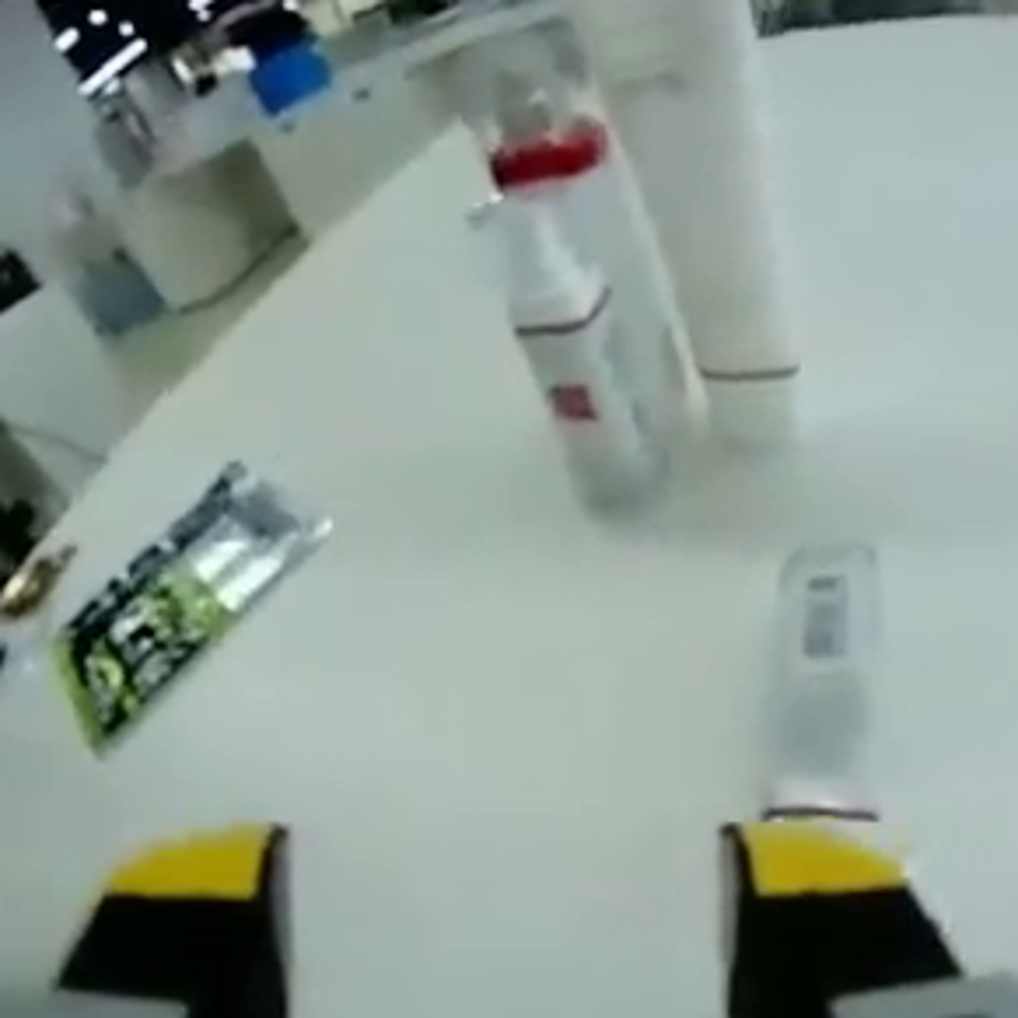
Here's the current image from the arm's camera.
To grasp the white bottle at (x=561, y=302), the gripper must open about 1.3 inches.
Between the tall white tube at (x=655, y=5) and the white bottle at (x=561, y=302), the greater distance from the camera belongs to the white bottle.
